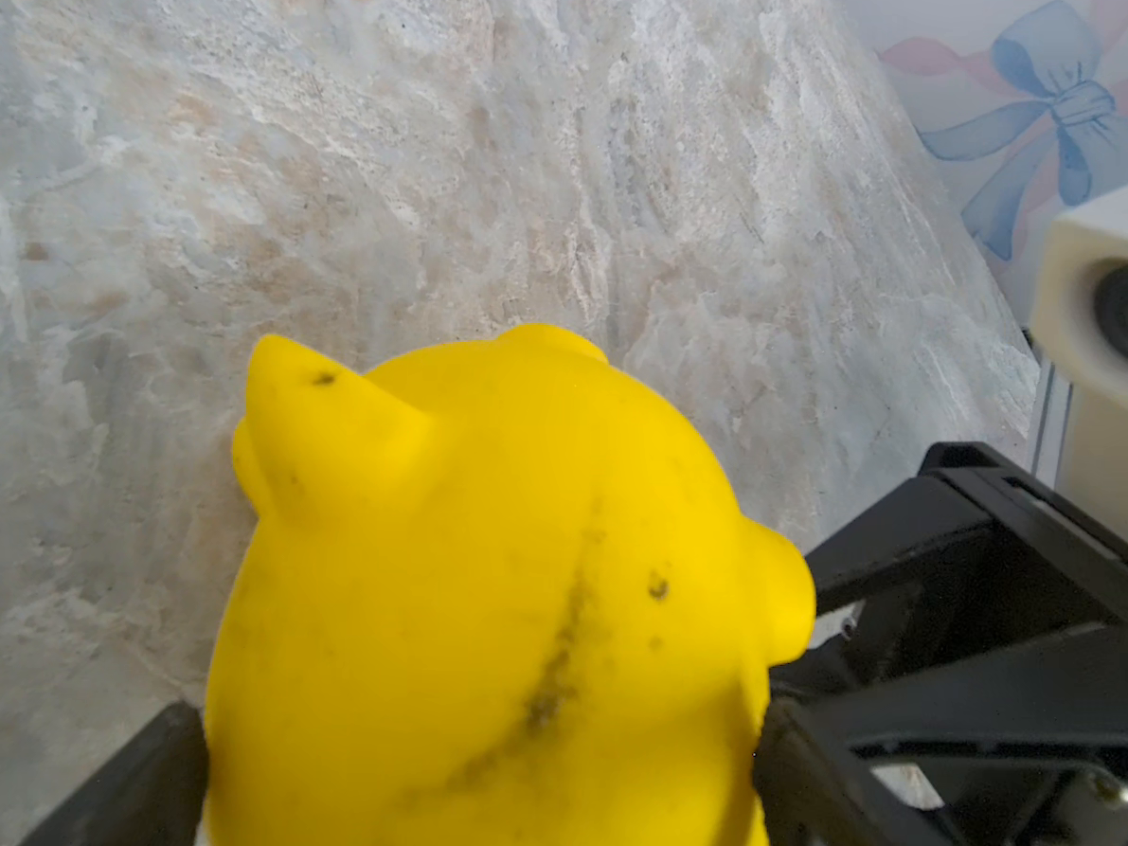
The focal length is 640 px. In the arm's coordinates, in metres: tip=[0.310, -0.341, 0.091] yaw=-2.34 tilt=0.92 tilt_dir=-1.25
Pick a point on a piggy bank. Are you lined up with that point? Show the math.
Piggy bank: pixel (513, 620)
Going straight down, the gripper lands at: (485, 728)
Offset right in the image ≈ -0.005 m, ignoring height (the point only appears right of the landing spot because of the viewpoint)
Offset up in the image ≈ 0.015 m
Image right, in the arm's axes = (cos(yaw), sin(yaw)) = (cos(-2.34), sin(-2.34)) = (-0.696, -0.718)
Image up, in the arm's axes = (-sin(yaw), cos(yaw)) = (0.718, -0.696)
Move = offset right × image right + offset up × image up = -0.005 × (-0.696, -0.718) + 0.015 × (0.718, -0.696) = (0.014, -0.007) m
New position = tip + move = (0.310, -0.341) + (0.014, -0.007) = (0.324, -0.348) m
Distance to move = √(0.014² + (-0.007)²) = 0.016 m
Lined up (within 0.02 m)? 0.016 < 0.02, so yes
